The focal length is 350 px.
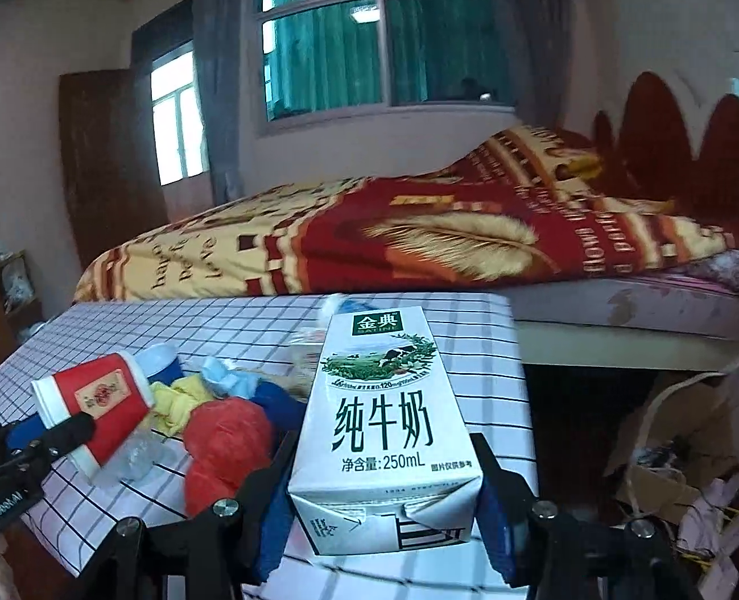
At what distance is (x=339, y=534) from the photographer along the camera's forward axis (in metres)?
0.085

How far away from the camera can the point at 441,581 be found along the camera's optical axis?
15.8 centimetres

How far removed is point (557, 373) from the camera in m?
0.999

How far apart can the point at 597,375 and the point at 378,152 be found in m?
1.645

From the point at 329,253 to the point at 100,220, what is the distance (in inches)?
92.90

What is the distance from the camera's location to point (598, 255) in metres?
0.515

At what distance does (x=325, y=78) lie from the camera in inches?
75.10

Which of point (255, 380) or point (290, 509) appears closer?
point (290, 509)

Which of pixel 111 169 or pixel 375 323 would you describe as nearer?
pixel 375 323

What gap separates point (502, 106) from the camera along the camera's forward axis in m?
1.719

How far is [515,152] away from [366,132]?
94.6 cm

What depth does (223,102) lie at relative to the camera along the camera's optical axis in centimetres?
186.1

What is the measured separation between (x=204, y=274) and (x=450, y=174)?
1.359 metres

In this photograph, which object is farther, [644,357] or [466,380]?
[644,357]

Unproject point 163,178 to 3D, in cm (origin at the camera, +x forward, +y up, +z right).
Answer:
(267.6, 118.6, -188.2)

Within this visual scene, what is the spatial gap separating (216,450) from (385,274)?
1.439 feet

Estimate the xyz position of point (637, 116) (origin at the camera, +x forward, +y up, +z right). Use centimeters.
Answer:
(96.4, 81.1, 106.3)

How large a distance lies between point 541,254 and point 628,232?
20.2cm

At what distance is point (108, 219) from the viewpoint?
2.015 m

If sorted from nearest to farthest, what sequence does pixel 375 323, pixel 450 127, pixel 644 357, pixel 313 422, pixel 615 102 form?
pixel 313 422 < pixel 375 323 < pixel 644 357 < pixel 615 102 < pixel 450 127

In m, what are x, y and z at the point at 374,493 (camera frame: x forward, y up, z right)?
(0.082, -0.051, 0.001)

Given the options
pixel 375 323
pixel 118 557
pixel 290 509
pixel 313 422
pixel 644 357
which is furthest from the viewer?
pixel 644 357

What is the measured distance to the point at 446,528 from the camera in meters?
0.087
